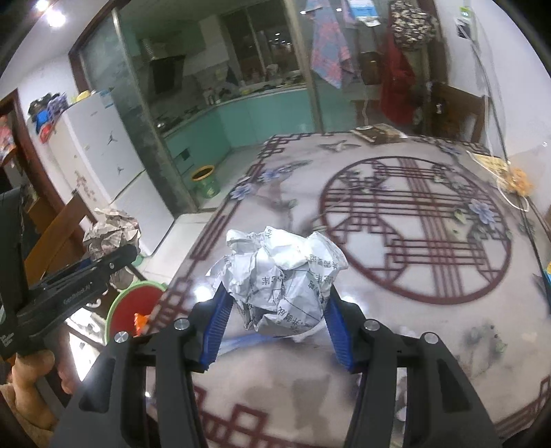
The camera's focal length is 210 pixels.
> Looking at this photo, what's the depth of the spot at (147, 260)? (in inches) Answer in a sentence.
The spot at (147, 260) lies at roughly 63.4in from the camera.
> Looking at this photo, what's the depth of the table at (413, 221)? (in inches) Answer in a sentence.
The table at (413, 221) lies at roughly 12.6in from the camera.
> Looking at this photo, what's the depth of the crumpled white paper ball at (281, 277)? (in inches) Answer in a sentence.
The crumpled white paper ball at (281, 277) lies at roughly 4.1in from the camera.
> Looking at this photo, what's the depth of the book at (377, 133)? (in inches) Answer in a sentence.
The book at (377, 133) lies at roughly 21.7in from the camera.
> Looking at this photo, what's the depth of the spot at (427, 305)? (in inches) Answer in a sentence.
The spot at (427, 305) lies at roughly 8.4in from the camera.
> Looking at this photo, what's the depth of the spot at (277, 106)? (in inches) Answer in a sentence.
The spot at (277, 106) lies at roughly 90.7in from the camera.
